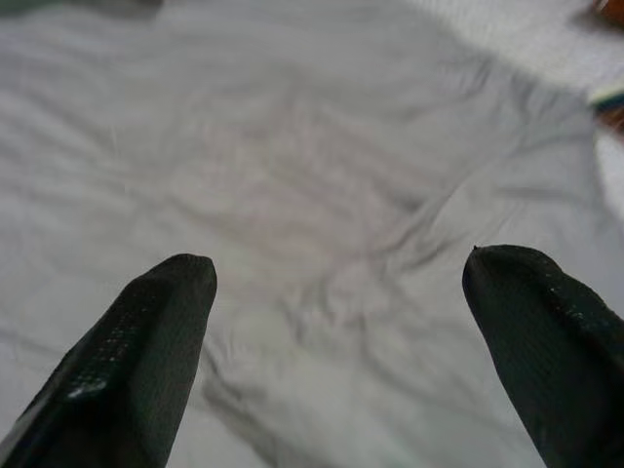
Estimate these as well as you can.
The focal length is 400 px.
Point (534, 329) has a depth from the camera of 2.9 in.
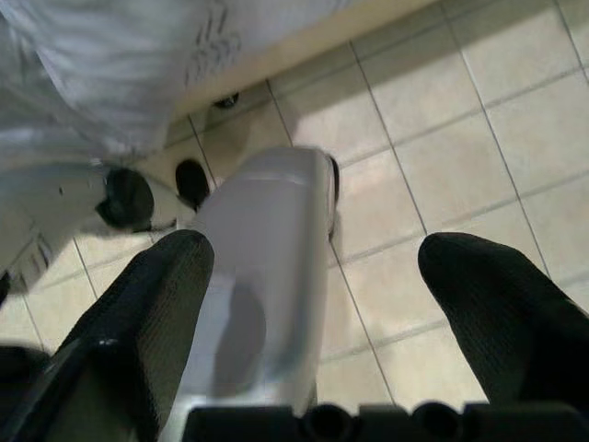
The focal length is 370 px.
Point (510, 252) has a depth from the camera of 3.1 in.
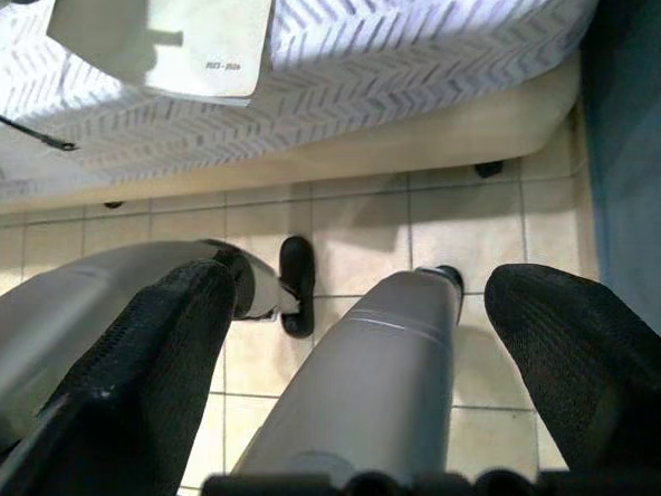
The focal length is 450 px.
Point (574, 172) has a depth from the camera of 25.6 in.
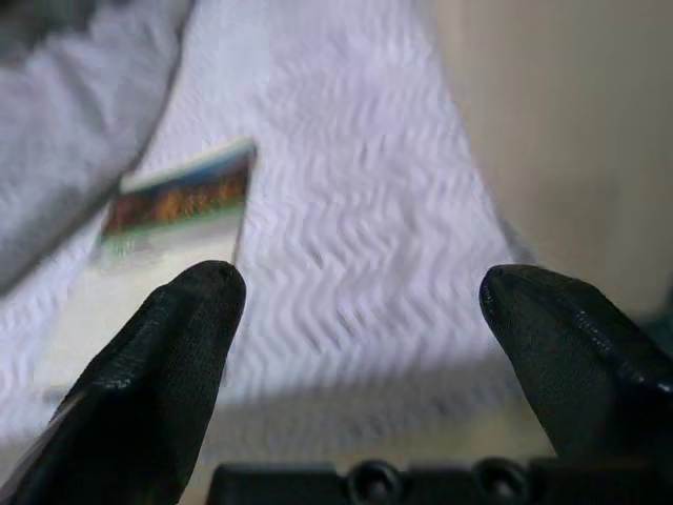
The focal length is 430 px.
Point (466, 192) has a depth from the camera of 13.9 in.
